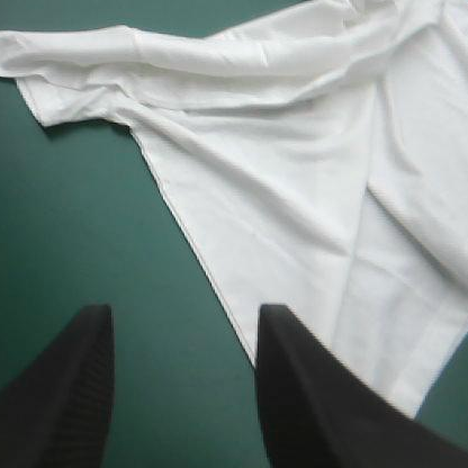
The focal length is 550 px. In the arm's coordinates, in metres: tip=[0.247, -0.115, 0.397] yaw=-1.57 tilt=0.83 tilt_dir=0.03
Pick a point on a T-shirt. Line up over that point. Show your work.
T-shirt: at (333, 169)
Going straight down, the gripper lands at: (205, 440)
Gap right in the picture ≈ 0.126 m
Gap up in the picture ≈ 0.222 m
Picture right, in the arm's axes = (cos(yaw), sin(yaw)) = (cos(-1.57), sin(-1.57)) = (0.001, -1.000)
Picture up, in the arm's axes = (-sin(yaw), cos(yaw)) = (1.000, 0.001)
Move = gap right · picture right + gap up · picture up = 0.126 · (0.001, -1.000) + 0.222 · (1.000, 0.001) = (0.222, -0.126) m
Target = tip + move = (0.247, -0.115) + (0.222, -0.126) = (0.469, -0.241) m
Distance to move = √(0.222² + (-0.126)²) = 0.255 m
Lined up before the move (within 0.02 m)? 0.255 ≥ 0.02, so no
